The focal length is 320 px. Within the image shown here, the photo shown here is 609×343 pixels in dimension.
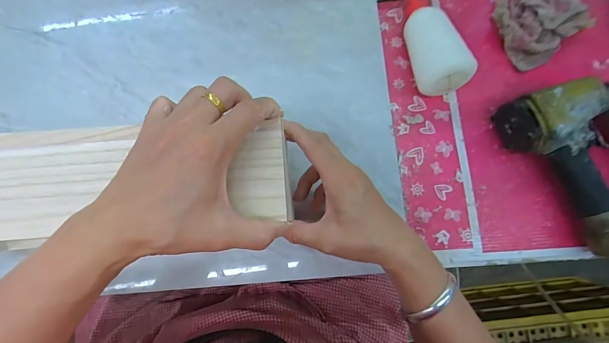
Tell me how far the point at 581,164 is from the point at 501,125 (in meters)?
0.087

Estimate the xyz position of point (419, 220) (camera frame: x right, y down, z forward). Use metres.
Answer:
(0.136, 0.058, 0.388)

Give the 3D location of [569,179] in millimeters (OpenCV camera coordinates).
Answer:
(293, 8, 362)

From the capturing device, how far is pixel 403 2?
0.441m

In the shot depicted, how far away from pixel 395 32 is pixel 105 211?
402mm

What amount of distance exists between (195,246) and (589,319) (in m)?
0.975

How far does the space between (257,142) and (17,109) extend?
0.367 metres

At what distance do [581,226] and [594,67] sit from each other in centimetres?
21.5

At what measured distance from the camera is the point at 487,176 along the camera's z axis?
0.394 meters

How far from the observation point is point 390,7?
45.3cm

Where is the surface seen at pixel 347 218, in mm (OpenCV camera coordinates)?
(37, 41, 285)

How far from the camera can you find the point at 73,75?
41.2 centimetres

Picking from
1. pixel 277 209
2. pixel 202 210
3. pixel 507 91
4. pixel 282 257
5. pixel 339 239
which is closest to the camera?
pixel 202 210

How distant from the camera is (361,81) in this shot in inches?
15.97

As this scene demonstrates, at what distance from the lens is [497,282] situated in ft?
3.440

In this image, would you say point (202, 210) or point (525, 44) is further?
point (525, 44)

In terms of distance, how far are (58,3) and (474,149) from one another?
1.893 feet

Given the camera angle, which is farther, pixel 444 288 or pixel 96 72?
pixel 96 72

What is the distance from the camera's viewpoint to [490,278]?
3.463ft

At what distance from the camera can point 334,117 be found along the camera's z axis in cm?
39.9

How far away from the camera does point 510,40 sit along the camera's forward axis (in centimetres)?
41.8

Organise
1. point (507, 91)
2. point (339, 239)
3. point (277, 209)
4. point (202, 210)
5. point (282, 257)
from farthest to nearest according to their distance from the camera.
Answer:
point (507, 91) → point (282, 257) → point (339, 239) → point (277, 209) → point (202, 210)
